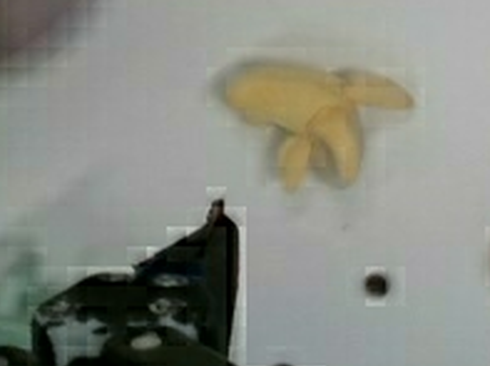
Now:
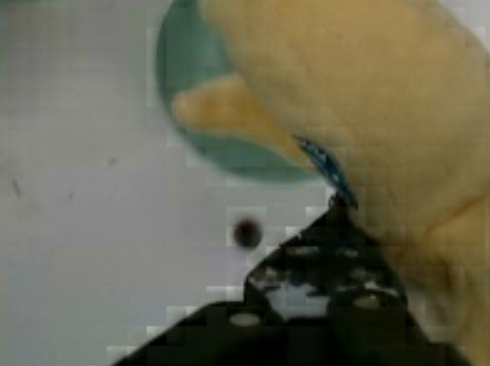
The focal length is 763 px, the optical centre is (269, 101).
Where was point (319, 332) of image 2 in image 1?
on the gripper
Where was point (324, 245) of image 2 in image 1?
on the gripper
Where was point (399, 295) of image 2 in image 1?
on the gripper
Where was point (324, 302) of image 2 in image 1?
on the gripper
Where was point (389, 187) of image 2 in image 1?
out of view
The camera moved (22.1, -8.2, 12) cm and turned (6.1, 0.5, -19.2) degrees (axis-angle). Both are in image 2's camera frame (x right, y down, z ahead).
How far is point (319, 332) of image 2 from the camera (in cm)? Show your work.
Same point in image 1: it moves with the camera, so can't triangulate
Estimated depth ≈ 10.7 cm
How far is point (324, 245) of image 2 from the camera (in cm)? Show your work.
Same point in image 1: it moves with the camera, so can't triangulate
Estimated depth ≈ 14.1 cm
